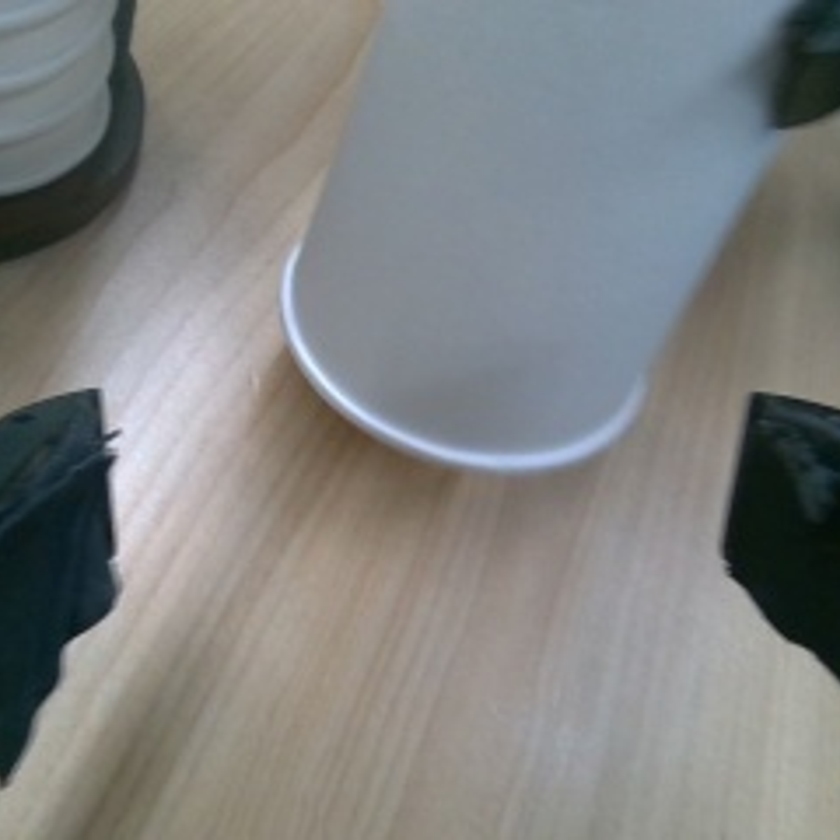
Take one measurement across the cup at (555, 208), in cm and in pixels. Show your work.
Actual size ≈ 6.7 cm
Edges: (348, 128), (704, 266)
Size in pixels = √((704 - 348)² + (266 - 128)²) = 382 px
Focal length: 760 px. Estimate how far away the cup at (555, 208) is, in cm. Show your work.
Distance from the camera = focal length × actual size / size in pixels = 760 × 6.7 / 382 = 13.3 cm
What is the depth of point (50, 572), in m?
0.076
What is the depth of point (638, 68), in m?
0.102
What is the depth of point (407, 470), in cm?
19.0
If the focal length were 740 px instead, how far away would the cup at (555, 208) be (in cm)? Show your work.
Distance from the camera = focal length × actual size / size in pixels = 740 × 6.7 / 382 = 13.0 cm
